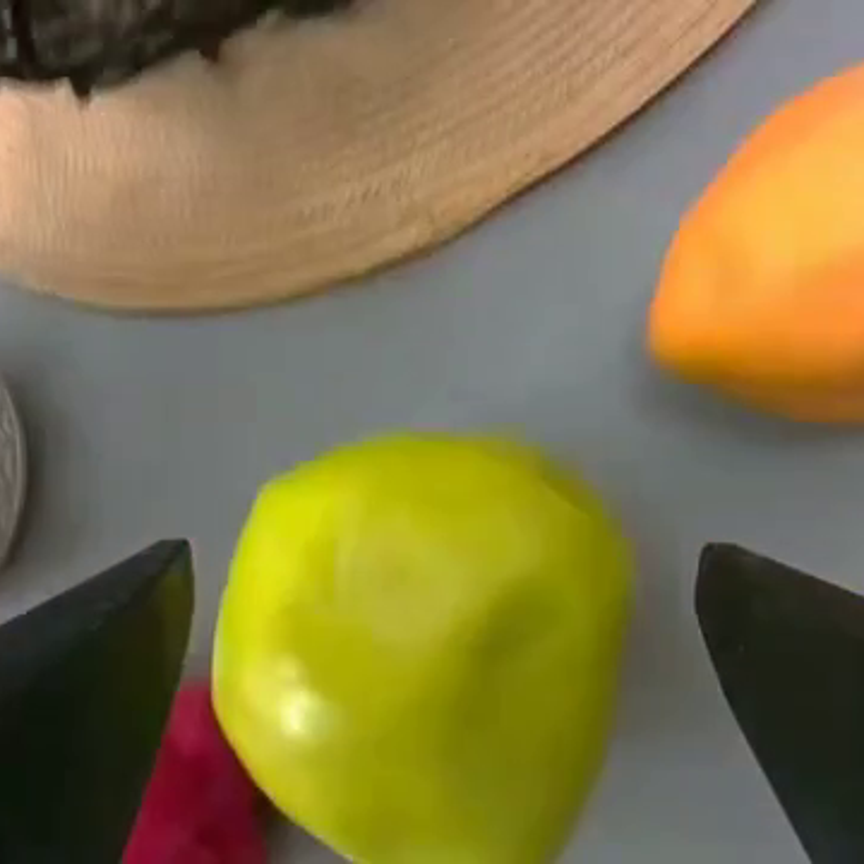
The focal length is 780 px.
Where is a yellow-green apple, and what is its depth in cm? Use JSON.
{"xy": [421, 637], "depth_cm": 11.2}
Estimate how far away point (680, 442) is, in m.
0.161
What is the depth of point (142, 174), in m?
0.211
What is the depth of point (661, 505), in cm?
16.1
